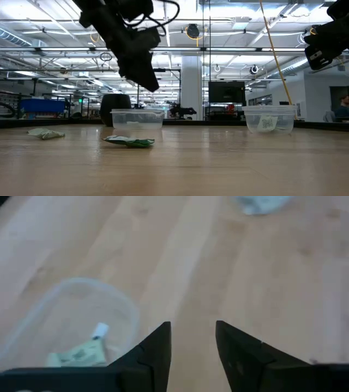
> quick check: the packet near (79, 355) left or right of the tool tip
Left
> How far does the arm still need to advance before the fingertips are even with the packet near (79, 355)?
6.1cm
